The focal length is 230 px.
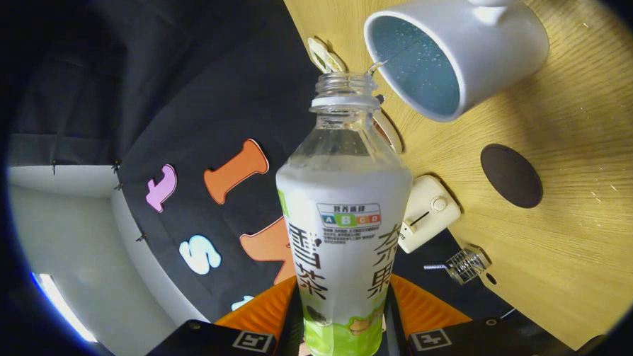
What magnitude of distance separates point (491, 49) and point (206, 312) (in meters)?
1.432

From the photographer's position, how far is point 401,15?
2.70 inches

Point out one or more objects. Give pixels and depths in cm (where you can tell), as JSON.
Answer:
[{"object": "light wood-grain table", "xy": [592, 148]}, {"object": "pale plain wall", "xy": [76, 233]}, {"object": "bright light strip", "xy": [66, 308]}, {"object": "black cloth wall", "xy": [182, 78], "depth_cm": 90.1}]

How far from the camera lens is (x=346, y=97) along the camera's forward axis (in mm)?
86

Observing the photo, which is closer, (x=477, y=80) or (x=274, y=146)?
(x=477, y=80)

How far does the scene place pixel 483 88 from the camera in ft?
0.254

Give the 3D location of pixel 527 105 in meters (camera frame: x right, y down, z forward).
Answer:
(0.174, -0.072, 0.123)

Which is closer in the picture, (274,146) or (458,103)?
(458,103)

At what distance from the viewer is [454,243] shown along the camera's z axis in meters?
0.664

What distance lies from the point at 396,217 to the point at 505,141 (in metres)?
0.207

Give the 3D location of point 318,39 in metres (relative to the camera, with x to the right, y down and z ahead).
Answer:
(-0.008, -0.428, 0.524)

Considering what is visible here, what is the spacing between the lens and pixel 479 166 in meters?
0.271

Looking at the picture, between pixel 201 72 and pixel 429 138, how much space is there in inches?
41.51

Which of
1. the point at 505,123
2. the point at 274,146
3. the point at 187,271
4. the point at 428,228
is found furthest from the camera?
the point at 187,271

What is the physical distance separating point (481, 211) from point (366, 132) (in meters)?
0.394

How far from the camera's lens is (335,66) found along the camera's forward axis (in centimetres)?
52.8

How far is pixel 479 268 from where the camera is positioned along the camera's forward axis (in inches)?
16.66

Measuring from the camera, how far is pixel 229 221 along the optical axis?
2.786ft
